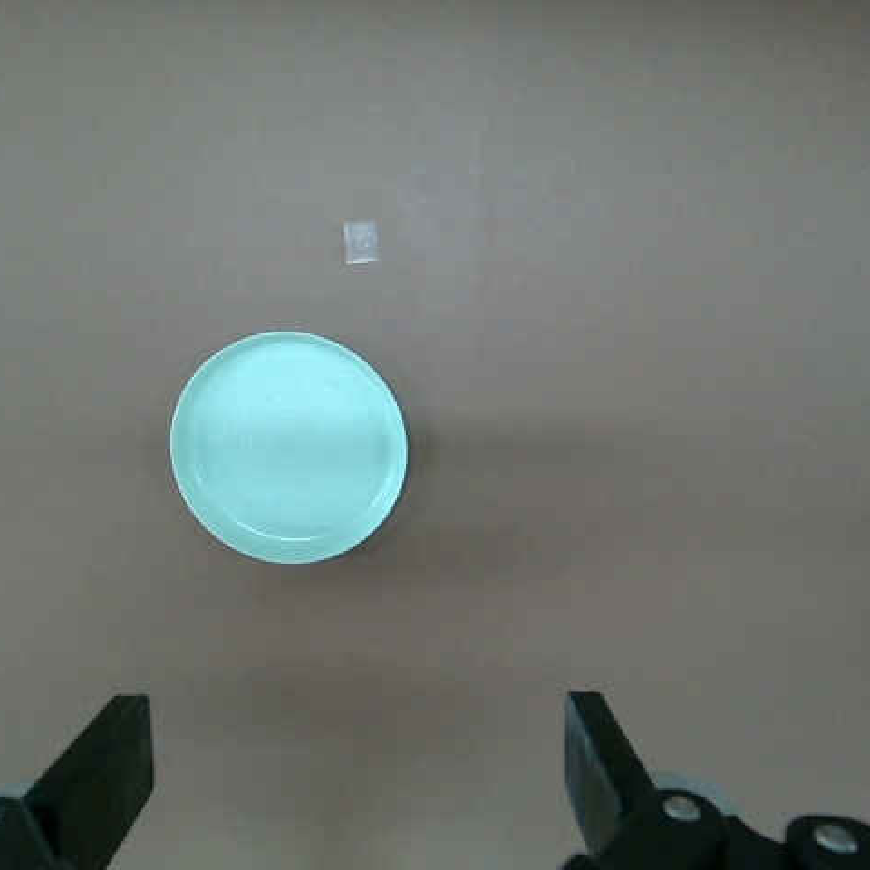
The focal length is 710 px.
Ignoring sideways offset, the green plate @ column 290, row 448 is ahead of the fingertips along the tool axis by 402 millimeters.
In the gripper frame, the vertical correction needed to align with the green plate is 23 millimeters up.
In the photo, the green plate is found to the left of the gripper.
